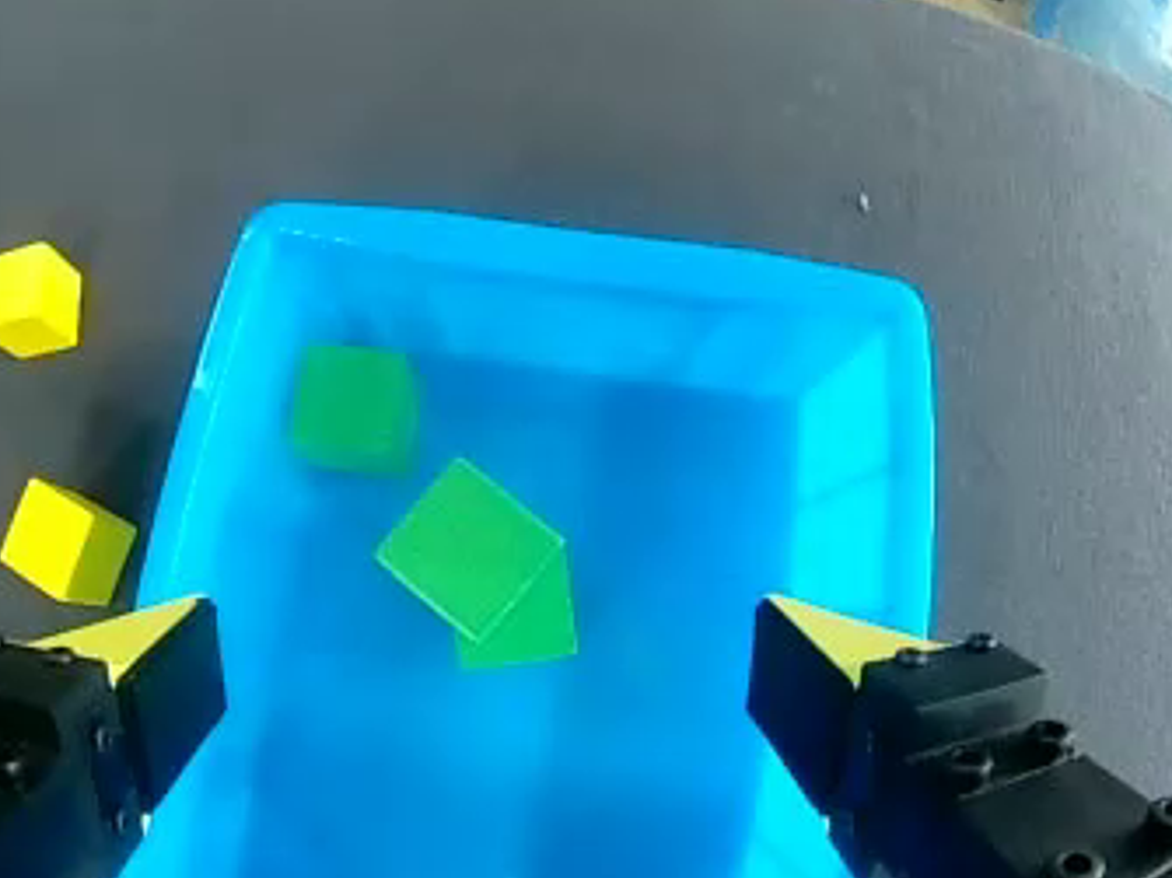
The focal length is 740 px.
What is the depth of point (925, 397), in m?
0.150
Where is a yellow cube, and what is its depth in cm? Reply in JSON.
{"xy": [26, 302], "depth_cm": 22.0}
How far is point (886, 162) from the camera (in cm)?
25.4
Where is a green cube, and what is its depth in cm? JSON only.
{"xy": [355, 425], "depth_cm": 20.5}
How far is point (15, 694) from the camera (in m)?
0.058
